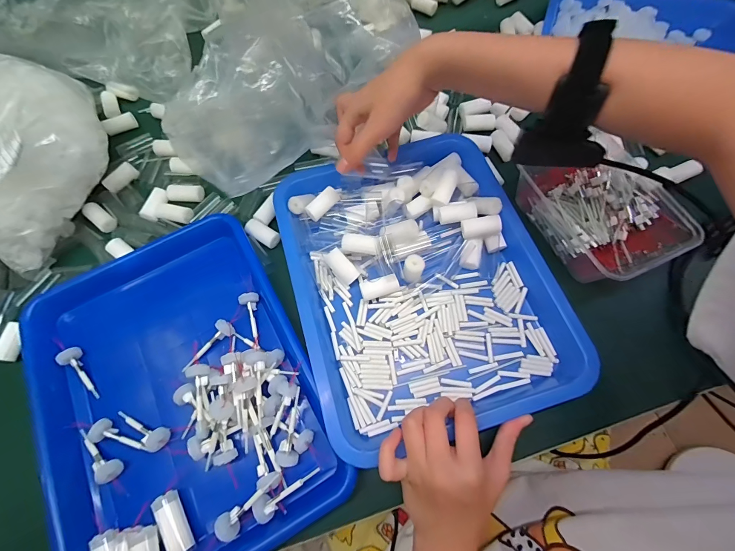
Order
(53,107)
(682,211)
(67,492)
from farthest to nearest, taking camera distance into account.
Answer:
(53,107), (682,211), (67,492)

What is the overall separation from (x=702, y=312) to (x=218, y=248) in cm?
49.6

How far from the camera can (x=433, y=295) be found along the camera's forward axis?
0.367m

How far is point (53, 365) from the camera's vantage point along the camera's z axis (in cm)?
34.4

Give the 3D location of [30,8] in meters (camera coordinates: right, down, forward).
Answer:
(-0.579, -0.458, 0.568)

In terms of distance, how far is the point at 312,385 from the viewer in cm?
31.4

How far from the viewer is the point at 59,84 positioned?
396 mm

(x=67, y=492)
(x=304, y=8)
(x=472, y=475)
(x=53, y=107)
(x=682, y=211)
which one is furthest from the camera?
(x=304, y=8)

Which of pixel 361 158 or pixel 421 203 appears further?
pixel 421 203

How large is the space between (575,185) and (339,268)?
0.272m

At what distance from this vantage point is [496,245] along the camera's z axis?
14.45 inches

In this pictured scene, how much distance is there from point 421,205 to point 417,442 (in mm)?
259

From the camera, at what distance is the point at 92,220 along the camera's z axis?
41.7cm

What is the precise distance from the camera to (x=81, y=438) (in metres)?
0.326

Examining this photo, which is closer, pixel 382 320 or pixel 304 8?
pixel 382 320

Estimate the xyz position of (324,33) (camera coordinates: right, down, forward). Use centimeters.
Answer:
(-7.1, -40.0, 54.6)

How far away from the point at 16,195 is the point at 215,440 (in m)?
0.330

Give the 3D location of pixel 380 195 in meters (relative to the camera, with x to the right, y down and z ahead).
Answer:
(0.015, -0.094, 0.388)

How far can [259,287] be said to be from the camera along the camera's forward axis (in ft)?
1.187

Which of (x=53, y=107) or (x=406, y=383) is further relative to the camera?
(x=53, y=107)

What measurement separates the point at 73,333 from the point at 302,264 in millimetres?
263

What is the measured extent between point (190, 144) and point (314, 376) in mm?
324

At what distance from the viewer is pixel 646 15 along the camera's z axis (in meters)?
0.518
